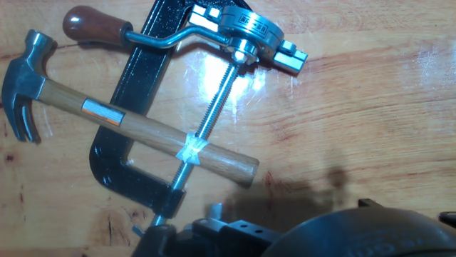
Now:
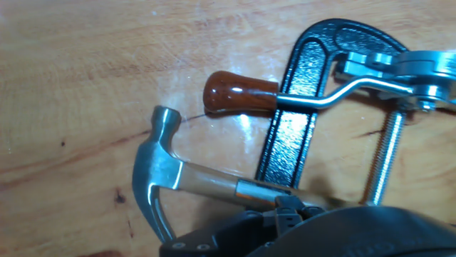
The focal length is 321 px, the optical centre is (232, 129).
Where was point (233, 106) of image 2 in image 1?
[88, 36]
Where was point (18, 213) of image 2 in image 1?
out of view
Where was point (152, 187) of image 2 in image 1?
[17, 95]
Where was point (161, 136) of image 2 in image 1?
[30, 55]
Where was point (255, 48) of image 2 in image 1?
out of view
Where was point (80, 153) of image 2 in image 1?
out of view
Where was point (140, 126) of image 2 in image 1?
[21, 47]
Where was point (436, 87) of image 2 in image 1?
[246, 41]
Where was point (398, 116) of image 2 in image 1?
[233, 66]
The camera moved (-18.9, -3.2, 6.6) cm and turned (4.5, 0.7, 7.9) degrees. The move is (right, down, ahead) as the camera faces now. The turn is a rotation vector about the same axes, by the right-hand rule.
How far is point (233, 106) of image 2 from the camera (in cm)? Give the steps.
Same point in image 1: (88, 36)
Lens distortion: small
Without the rotation = (88, 36) rotated by (-4.5, -0.7, -7.9) degrees = (76, 83)
Parallax in x = 76 - 233 = -157 px
Pixels from centre = 76 - 232 = -156 px
Depth = (focal length * move right - pixels from centre * move ahead) / parallax = (321 * (-18.9) - (-156) * 6.6) / (-157) = (-6066.9 - (-1029.6)) / (-157) = -5037.3 / (-157) = 32.1 cm
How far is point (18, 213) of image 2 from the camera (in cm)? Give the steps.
Same point in image 1: out of view, so can't triangulate
Depth by eye: about 35.3 cm
